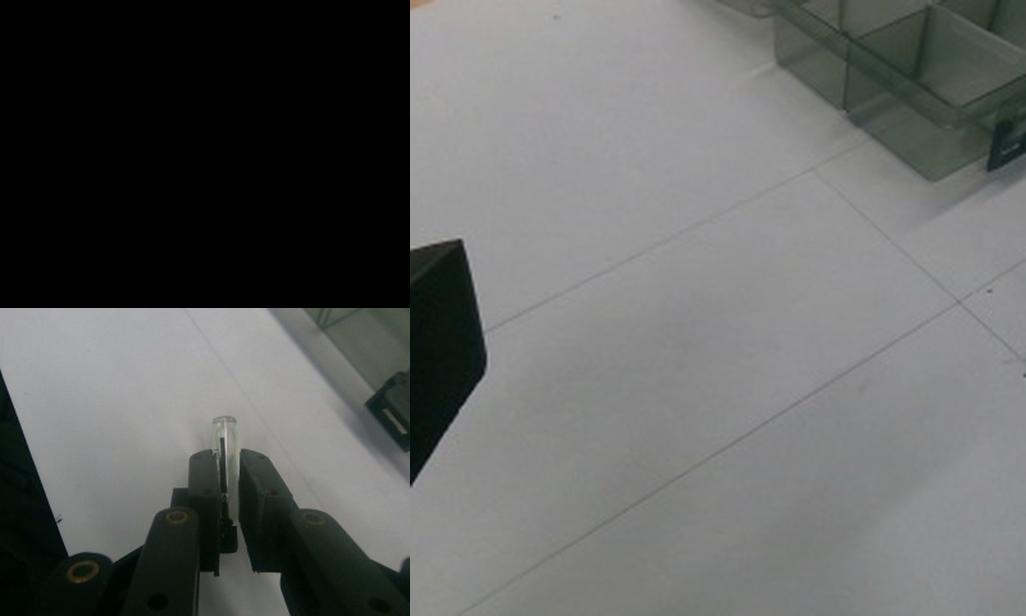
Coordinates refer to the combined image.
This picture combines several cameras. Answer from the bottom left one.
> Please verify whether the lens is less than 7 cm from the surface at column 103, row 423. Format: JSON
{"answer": false}
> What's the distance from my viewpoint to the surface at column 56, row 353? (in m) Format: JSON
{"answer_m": 0.155}
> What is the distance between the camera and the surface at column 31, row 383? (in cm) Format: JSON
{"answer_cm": 15.2}
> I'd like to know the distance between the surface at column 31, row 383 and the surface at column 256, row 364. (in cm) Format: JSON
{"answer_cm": 12.3}
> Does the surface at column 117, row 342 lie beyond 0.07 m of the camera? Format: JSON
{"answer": true}
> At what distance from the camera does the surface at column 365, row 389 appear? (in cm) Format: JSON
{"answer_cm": 13.1}
